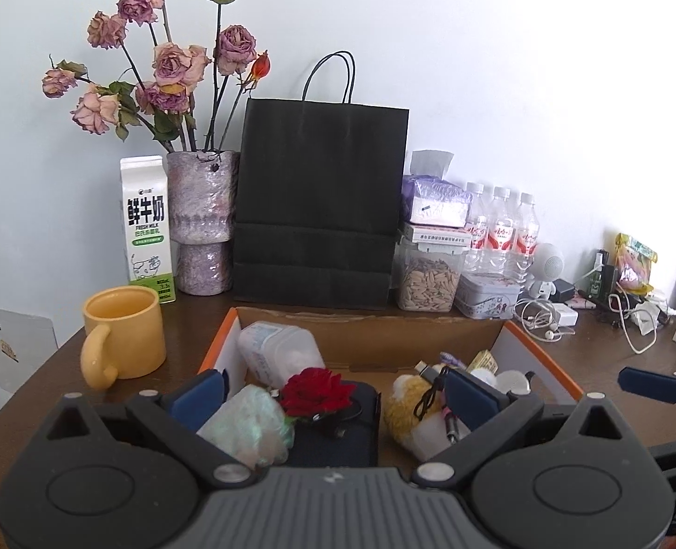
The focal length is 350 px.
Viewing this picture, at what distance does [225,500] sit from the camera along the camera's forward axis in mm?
48

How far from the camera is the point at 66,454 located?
0.049 metres

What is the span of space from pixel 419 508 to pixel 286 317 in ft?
1.075

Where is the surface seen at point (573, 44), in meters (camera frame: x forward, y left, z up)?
(0.521, -0.535, 0.529)

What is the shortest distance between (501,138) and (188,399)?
69.1 cm

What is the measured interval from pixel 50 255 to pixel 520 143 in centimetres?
106.6

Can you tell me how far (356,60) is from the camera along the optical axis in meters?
0.540

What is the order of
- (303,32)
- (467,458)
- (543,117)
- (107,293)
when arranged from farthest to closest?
(543,117) > (303,32) > (107,293) > (467,458)

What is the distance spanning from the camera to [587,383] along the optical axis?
0.373m

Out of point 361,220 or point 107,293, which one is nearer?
point 107,293

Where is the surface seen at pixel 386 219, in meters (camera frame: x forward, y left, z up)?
(0.521, -0.074, 0.084)

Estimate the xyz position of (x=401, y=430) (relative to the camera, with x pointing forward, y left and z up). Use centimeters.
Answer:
(25.0, -5.0, -12.2)

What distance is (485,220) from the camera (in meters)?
0.614

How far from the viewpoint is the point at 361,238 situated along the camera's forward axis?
53.2 centimetres

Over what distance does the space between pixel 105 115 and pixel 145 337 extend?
1.007 ft

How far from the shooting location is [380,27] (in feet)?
1.705

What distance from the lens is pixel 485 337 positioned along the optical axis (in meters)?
0.393

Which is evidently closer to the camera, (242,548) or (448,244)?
(242,548)

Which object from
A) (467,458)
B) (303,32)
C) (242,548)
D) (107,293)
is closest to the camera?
(242,548)

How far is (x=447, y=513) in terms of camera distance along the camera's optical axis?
45 millimetres

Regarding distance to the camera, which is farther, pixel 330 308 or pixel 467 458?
pixel 330 308

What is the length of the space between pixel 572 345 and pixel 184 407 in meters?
0.589

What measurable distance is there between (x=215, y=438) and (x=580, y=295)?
2.665 feet
